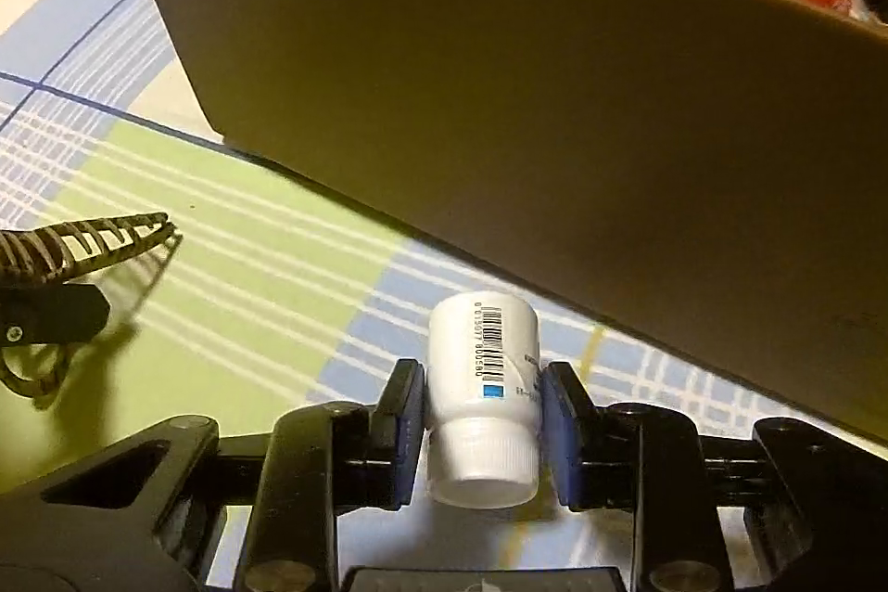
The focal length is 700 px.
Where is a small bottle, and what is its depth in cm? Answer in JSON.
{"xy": [481, 334], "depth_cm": 13.8}
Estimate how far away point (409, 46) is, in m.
0.15
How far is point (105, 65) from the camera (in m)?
0.29
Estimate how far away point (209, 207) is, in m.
0.24
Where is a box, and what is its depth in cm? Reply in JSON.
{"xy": [846, 217], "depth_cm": 11.7}
